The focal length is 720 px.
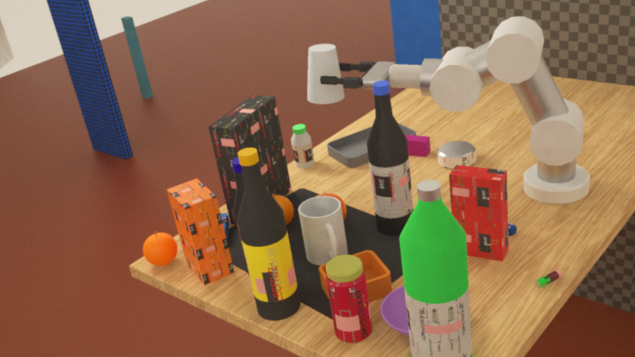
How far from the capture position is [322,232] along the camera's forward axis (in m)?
1.31

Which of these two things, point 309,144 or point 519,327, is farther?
point 309,144

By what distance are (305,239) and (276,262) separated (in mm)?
179

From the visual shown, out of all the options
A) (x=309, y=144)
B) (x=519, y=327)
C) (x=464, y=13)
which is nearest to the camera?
(x=519, y=327)

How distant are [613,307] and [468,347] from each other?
140.0 cm

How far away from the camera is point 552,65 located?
1.99 m

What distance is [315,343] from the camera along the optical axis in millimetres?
1154

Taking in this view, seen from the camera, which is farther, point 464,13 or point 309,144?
point 464,13

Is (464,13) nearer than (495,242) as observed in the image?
No

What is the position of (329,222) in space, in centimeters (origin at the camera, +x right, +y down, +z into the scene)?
(2.1, 7.9, 130.3)

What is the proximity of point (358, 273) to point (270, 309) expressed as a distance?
201 millimetres

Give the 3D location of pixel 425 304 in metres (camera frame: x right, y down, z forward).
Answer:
(0.144, 0.169, 0.961)

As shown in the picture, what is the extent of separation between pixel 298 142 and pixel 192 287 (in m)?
0.49

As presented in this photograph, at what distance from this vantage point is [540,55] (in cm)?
129.9

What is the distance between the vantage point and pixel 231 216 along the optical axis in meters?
1.52

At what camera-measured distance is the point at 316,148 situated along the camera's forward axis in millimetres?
1803

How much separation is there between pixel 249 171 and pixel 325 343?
302 millimetres

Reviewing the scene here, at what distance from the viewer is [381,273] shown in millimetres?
1262

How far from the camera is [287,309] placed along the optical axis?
121.4 cm

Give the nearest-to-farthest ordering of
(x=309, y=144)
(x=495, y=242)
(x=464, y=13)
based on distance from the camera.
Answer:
(x=495, y=242) < (x=309, y=144) < (x=464, y=13)

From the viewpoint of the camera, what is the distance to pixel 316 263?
1348 millimetres

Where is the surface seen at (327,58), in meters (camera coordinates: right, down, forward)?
(0.021, -0.246, 1.471)

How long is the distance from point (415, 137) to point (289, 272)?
62.2cm
